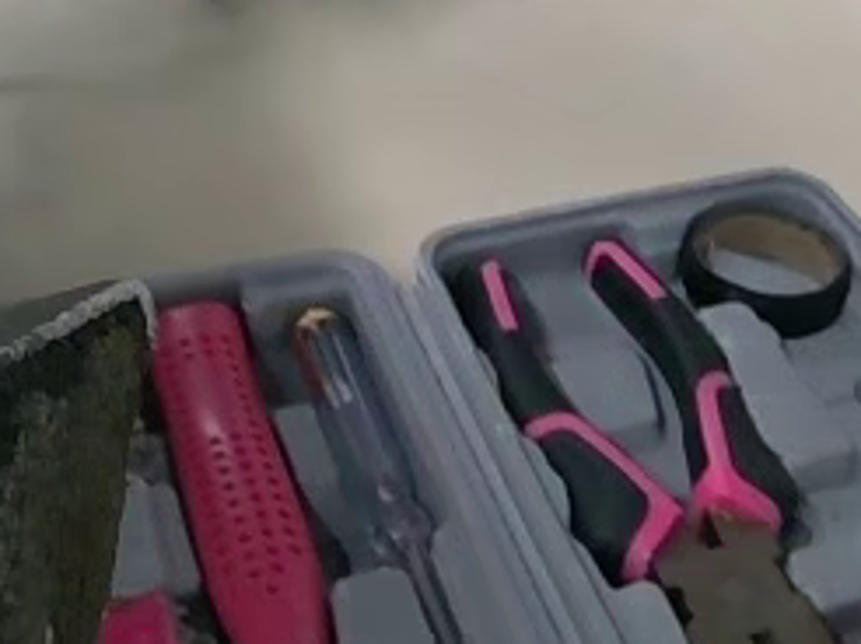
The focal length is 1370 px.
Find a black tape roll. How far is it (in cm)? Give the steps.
Location: (726, 232)
Opposite edges: (684, 235), (843, 298)
Size in the image = sqrt((843 - 684)**2 + (298 - 235)**2) = 171 px
Actual size ~ 4.2 cm
Distance = focal length * actual size / size in the image = 1370 * 4.2 / 171 = 33.6 cm
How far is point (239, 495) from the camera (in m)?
0.279
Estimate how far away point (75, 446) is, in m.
0.084
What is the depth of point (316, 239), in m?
0.370
